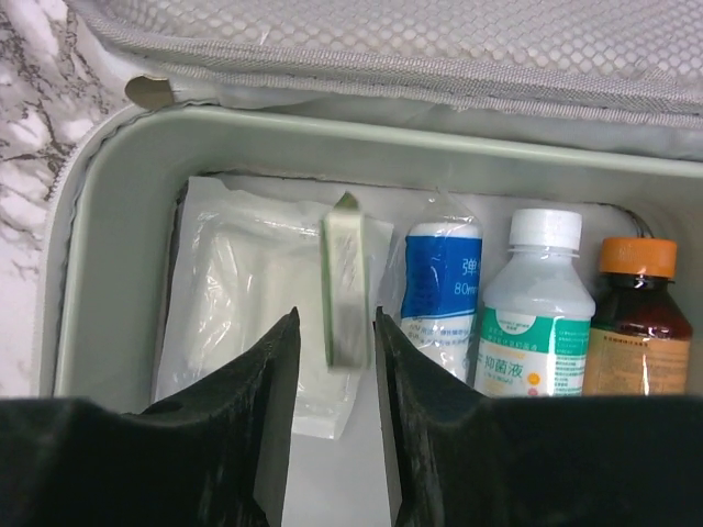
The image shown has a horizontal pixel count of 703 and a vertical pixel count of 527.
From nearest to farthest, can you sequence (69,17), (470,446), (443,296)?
(470,446)
(443,296)
(69,17)

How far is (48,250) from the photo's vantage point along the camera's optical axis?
12.8cm

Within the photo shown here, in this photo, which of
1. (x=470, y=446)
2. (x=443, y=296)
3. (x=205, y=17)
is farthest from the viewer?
(x=443, y=296)

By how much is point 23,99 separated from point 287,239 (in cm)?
15.0

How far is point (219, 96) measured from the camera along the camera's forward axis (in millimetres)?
127

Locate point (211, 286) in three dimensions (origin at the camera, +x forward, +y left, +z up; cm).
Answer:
(19.2, 6.4, -0.9)

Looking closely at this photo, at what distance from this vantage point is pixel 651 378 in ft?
0.567

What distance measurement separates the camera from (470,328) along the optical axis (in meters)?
0.187

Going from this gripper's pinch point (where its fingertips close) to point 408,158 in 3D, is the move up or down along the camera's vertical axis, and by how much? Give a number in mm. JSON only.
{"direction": "up", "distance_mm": 59}

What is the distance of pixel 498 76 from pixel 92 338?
15.3 centimetres

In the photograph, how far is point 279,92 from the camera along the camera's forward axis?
0.411 ft

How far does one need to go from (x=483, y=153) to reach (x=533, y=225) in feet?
0.178

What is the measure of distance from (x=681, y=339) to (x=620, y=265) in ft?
0.122

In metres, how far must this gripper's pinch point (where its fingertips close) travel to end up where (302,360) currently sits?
0.054

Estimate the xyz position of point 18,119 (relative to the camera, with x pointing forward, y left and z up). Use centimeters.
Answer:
(21.0, 16.6, 7.2)

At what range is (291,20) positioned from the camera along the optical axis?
0.389 feet

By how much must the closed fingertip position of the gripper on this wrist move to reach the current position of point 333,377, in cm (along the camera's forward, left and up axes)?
(5.0, 0.4, -3.2)

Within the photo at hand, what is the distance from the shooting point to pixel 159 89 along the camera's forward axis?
0.125 meters

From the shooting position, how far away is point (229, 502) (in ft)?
0.213

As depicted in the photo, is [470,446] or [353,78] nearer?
[470,446]

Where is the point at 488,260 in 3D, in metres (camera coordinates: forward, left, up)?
(0.210, -0.065, 0.002)

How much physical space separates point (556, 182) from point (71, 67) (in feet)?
0.763

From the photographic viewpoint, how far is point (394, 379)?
0.295ft

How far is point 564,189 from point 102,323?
18.8cm

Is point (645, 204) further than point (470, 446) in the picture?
Yes

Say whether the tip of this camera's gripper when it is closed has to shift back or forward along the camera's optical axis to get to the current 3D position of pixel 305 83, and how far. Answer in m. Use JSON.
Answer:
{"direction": "back", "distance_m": 0.029}
